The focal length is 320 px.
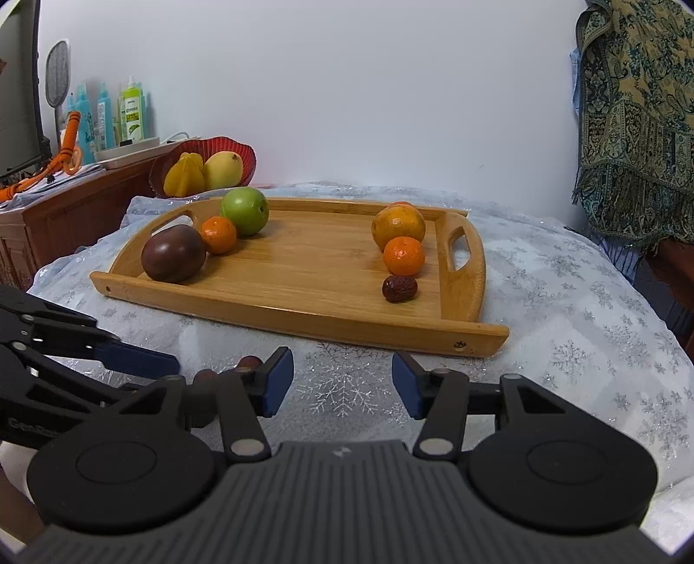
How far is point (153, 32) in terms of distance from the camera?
615 millimetres

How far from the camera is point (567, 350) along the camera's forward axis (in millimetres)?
207

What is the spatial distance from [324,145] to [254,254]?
1.540 ft

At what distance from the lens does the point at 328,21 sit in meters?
0.55

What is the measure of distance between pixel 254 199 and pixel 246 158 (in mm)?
316

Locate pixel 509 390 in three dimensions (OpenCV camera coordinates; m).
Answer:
(0.046, 0.032, 0.078)

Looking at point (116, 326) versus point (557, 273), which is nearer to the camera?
point (116, 326)

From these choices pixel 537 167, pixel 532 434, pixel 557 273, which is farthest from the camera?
pixel 537 167

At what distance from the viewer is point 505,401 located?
2.89 inches

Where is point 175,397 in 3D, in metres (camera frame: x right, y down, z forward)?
(-0.045, 0.032, 0.073)

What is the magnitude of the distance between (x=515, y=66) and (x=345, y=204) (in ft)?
1.68

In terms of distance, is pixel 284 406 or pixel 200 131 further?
pixel 200 131

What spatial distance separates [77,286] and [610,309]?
0.61 meters

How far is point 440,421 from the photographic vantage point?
6.7cm

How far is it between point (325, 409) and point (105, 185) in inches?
22.24

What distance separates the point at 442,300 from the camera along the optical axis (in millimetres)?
249

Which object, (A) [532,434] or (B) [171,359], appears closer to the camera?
(A) [532,434]

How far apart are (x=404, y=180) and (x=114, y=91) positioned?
82.1 centimetres

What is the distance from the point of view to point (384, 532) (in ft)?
0.12

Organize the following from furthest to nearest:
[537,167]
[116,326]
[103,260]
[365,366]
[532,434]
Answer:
[537,167] → [103,260] → [116,326] → [365,366] → [532,434]

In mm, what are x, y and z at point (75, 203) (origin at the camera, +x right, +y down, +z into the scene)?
(-461, -127, 401)

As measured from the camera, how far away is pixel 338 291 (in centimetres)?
26.7

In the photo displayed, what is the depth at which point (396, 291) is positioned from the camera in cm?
24.4
